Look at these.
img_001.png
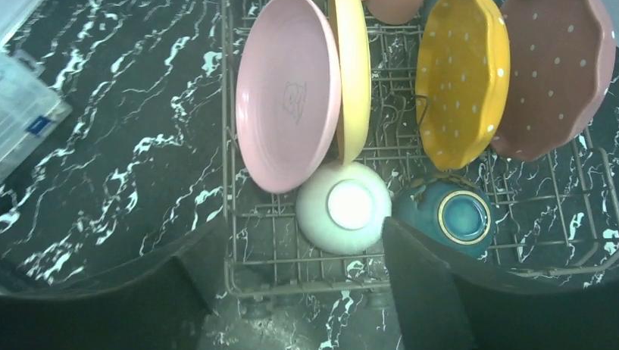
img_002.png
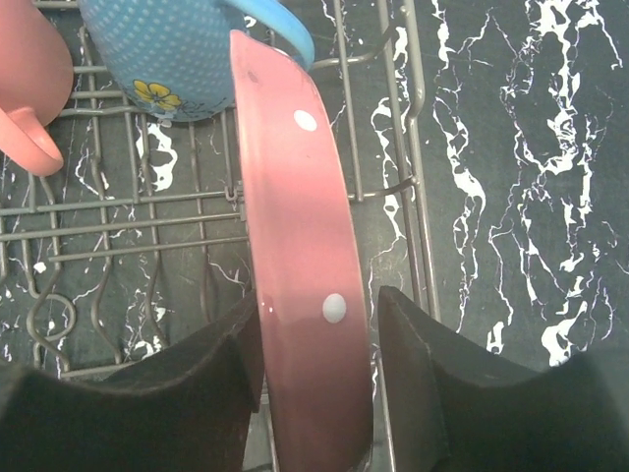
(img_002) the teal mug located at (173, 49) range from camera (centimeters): 20.1
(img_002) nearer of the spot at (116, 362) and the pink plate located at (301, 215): pink plate located at (301, 215)
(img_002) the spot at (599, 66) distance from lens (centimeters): 33.4
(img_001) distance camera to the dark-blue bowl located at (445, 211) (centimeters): 36.0
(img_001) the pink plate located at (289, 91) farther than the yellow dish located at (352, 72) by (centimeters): 8.2
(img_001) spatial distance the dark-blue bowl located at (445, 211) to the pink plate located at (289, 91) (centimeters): 21.6
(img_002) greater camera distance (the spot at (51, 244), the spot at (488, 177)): spot at (488, 177)
